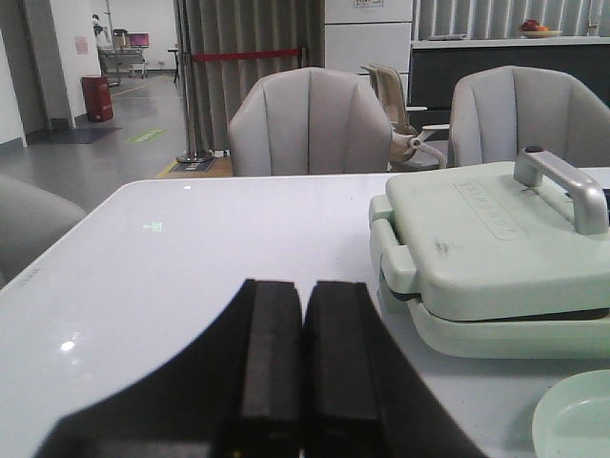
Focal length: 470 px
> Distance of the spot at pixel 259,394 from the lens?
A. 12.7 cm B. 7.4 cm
B
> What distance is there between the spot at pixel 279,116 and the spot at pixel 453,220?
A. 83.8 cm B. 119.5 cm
A
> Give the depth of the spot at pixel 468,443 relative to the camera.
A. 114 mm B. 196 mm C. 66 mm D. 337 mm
C
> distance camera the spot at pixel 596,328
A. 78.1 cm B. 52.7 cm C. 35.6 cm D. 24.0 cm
C
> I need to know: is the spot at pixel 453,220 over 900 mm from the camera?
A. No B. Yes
A
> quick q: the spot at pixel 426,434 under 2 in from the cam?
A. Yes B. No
B
